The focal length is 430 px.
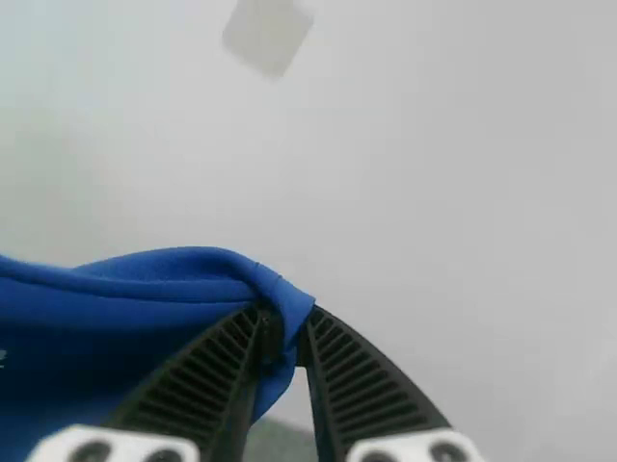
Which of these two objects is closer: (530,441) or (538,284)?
(538,284)

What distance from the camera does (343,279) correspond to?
46.4cm

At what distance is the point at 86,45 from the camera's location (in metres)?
0.350

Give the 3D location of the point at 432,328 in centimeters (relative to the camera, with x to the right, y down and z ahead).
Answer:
(13.3, 11.2, 50.3)

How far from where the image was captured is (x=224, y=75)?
37.2 centimetres

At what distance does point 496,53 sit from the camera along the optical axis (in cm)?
39.3

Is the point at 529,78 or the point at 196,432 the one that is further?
the point at 529,78

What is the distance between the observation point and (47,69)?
35.1cm

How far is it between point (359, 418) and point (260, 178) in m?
0.342

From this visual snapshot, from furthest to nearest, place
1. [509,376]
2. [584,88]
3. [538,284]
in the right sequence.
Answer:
1. [509,376]
2. [538,284]
3. [584,88]

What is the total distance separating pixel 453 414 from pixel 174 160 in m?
0.462

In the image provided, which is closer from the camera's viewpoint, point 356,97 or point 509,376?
point 356,97

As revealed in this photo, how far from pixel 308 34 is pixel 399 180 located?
0.158 m

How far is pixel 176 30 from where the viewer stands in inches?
13.98

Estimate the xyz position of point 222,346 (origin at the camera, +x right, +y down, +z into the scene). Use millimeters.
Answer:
(-23, 28, 104)

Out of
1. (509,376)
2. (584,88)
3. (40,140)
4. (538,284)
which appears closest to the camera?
(40,140)

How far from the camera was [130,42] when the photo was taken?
0.354m

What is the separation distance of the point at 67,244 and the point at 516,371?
52.9cm

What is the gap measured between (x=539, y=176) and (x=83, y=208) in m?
0.444

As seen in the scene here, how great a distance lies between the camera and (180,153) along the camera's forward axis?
1.286 ft

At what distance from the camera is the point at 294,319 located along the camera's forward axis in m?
0.124

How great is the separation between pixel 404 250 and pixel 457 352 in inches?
6.26

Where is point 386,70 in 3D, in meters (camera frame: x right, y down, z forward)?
(0.061, -0.143, 0.388)
